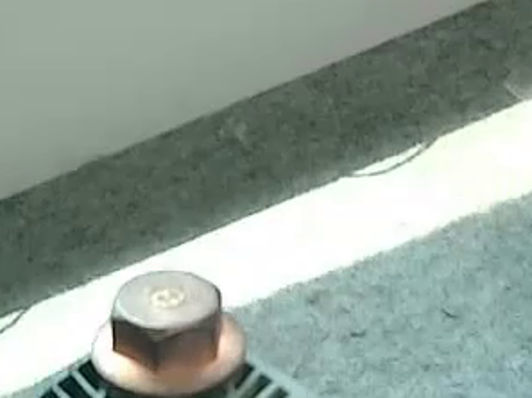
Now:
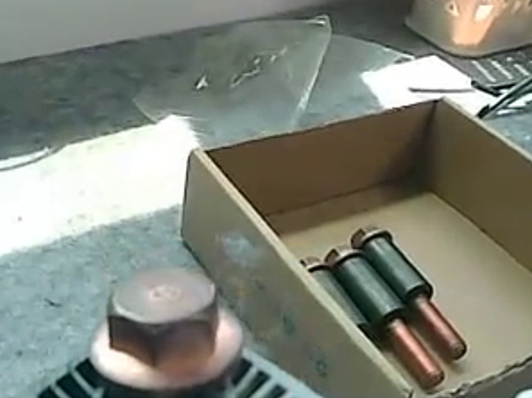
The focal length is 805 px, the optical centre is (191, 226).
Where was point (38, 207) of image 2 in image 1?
[419, 210]
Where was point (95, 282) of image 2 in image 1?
[488, 289]
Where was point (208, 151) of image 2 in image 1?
out of view
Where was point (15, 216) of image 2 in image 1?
[398, 222]
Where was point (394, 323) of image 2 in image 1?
out of view
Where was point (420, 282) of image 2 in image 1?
out of view
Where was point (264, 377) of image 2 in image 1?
on the gripper
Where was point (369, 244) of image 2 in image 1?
out of view
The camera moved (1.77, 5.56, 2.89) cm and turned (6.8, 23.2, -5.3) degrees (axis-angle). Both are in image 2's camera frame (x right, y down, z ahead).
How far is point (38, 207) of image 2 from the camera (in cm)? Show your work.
Match in image 1: (419, 210)
Lens distortion: small
Without the rotation = (419, 210) rotated by (-6.8, -23.2, 5.3) degrees = (83, 312)
Parallax in y = 312 - 207 = 105 px
Pixels from centre = 312 - 226 = 86 px
Depth = (focal length · move down - pixels from centre · move ahead) / parallax = (805 · 5.56 - 86 · 2.89) / 105 = (4475.8 - 248.54) / 105 = 4227.26 / 105 = 40.3 cm
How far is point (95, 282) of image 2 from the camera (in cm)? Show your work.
Match in image 1: (488, 289)
Lens distortion: small
Without the rotation = (488, 289) rotated by (-6.8, -23.2, 5.3) degrees = (141, 392)
Parallax in y = 392 - 282 = 110 px
Pixels from centre = 392 - 226 = 166 px
Depth = (focal length · move down - pixels from centre · move ahead) / parallax = (805 · 5.56 - 166 · 2.89) / 110 = (4475.8 - 479.74) / 110 = 3996.06 / 110 = 36.3 cm
